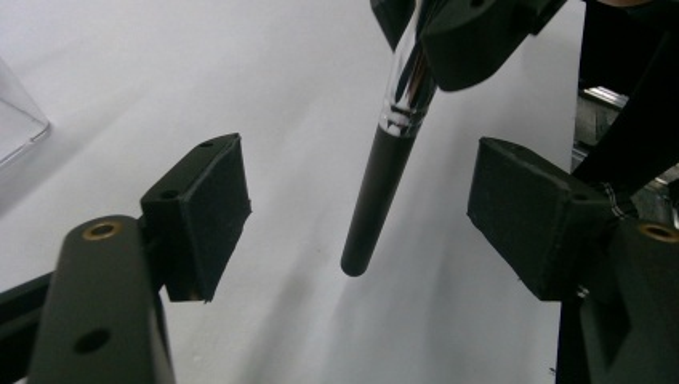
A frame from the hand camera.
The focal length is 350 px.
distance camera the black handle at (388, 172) Approx. 10.2cm.
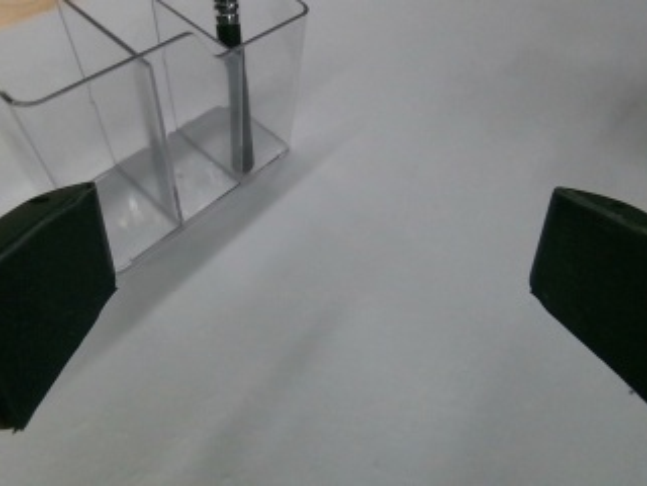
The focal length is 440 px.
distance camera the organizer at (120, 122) Approx. 14.7cm.
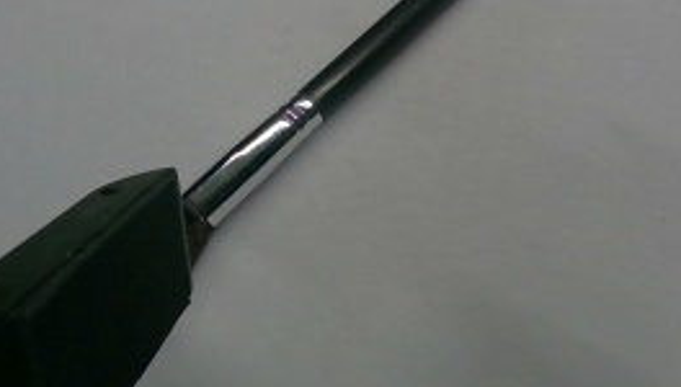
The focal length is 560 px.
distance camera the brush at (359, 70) Approx. 17.5cm.
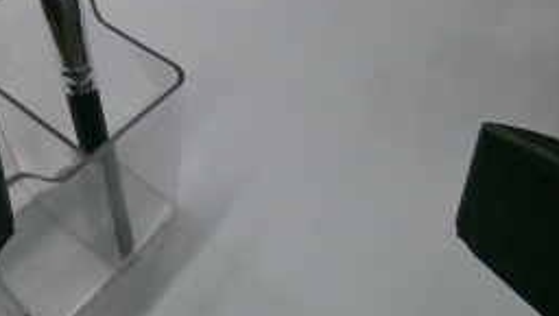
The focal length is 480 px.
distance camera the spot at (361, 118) Approx. 27.8cm.
